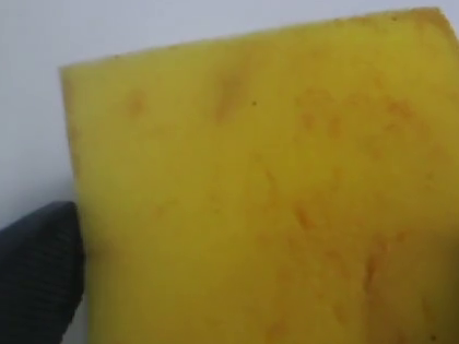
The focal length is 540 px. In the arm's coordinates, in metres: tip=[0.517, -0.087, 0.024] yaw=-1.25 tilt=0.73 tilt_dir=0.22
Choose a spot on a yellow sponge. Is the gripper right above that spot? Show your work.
Yellow sponge: pixel (287, 206)
Where the gripper would land: (302, 258)
Gap right in the image ~ -0.004 m
Gap up in the image ~ 0.011 m
Image right, in the arm's axes = (cos(yaw), sin(yaw)) = (cos(-1.25), sin(-1.25)) = (0.315, -0.949)
Image up, in the arm's axes = (-sin(yaw), cos(yaw)) = (0.949, 0.315)
Move = gap right * image right + gap up * image up = -0.004 * (0.315, -0.949) + 0.011 * (0.949, 0.315) = (0.009, 0.007) m
Goal = tip + move = (0.517, -0.087) + (0.009, 0.007) = (0.526, -0.080) m
Distance to move = sqrt(0.009**2 + 0.007**2) = 0.011 m
Lined up (within 0.02 m)? 0.011 < 0.02, so yes
